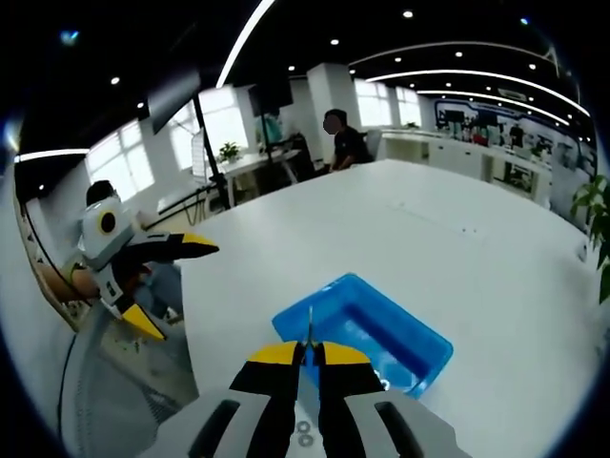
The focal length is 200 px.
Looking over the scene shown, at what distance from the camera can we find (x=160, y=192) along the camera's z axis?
123.03 inches

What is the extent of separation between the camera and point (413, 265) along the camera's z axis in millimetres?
319

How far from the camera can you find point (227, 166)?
2.268 m

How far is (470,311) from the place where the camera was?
212 mm

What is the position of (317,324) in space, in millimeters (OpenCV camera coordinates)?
(13, 107, 257)

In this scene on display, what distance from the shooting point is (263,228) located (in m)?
0.537

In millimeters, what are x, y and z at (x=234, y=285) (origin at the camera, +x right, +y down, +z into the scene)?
(-137, 76, 357)

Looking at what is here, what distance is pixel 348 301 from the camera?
10.64 inches

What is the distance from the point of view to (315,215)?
55.3cm

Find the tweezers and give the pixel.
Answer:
(309, 329)

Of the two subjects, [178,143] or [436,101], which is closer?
[178,143]

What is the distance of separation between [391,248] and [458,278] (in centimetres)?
14.6

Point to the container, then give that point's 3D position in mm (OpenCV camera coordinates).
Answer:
[367,329], at (76, 108, 236)

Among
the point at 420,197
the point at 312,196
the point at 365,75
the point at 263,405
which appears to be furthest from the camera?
the point at 365,75

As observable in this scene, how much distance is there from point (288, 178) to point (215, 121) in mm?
2390

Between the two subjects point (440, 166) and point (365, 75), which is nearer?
point (440, 166)

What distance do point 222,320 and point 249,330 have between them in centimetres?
5.7

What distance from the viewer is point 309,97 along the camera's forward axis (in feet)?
11.729

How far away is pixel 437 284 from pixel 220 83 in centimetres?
430.9
